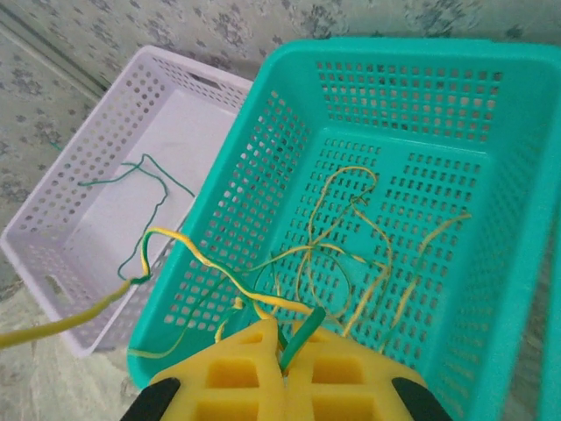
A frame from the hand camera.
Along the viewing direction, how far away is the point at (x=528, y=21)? 0.27m
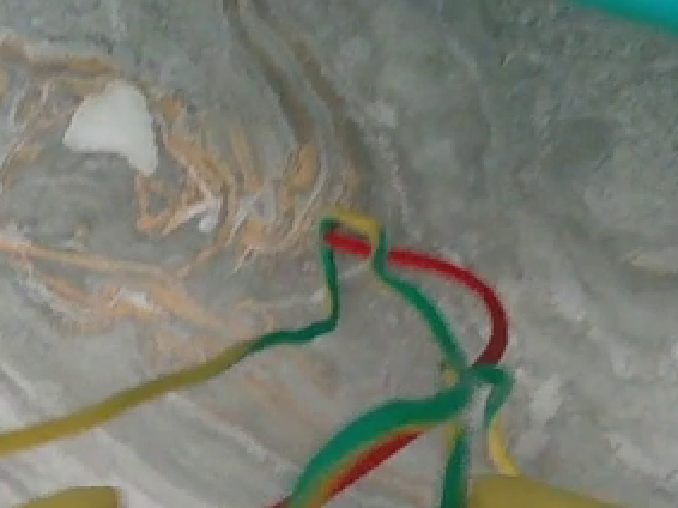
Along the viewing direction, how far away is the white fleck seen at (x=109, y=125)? 0.20m
